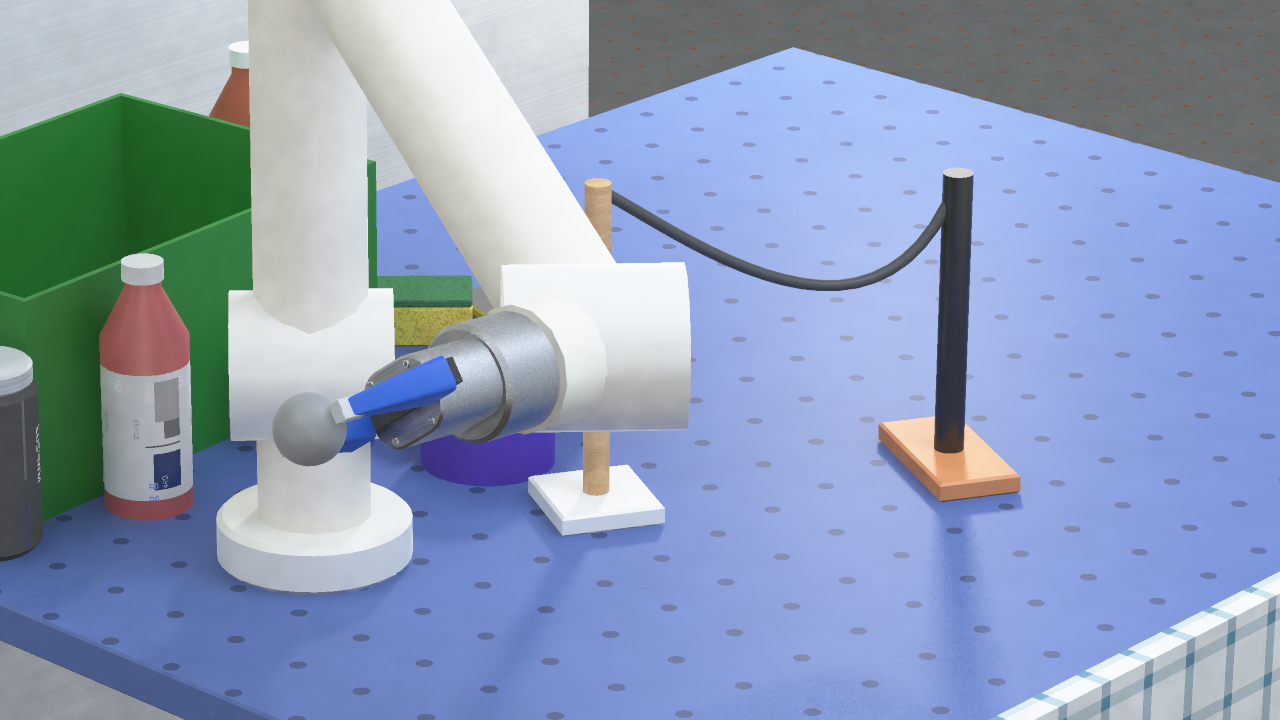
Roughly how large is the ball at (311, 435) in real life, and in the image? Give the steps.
Actual span ~ 4.3 cm
Opposite edges: (289, 397), (326, 461)
Span in the image = sqrt((326 - 289)**2 + (461 - 397)**2) = 74 px
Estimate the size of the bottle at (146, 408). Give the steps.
Actual span ~ 19.2 cm
Opposite edges: (142, 253), (149, 519)
Span in the image = sqrt((149 - 142)**2 + (519 - 253)**2) = 266 px
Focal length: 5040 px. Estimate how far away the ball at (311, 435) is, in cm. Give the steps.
Distance from the camera = focal length * actual span / span in the image = 5040 * 4.3 / 74 = 292.9 cm
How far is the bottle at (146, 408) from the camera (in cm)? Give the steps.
Distance from the camera = focal length * actual span / span in the image = 5040 * 19.2 / 266 = 363.8 cm
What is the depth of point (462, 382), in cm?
297.0
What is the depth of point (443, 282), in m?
3.92
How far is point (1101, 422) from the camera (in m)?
3.77
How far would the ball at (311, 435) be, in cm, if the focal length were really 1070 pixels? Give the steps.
Distance from the camera = focal length * actual span / span in the image = 1070 * 4.3 / 74 = 62.2 cm
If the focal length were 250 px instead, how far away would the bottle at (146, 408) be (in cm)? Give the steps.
Distance from the camera = focal length * actual span / span in the image = 250 * 19.2 / 266 = 18.0 cm
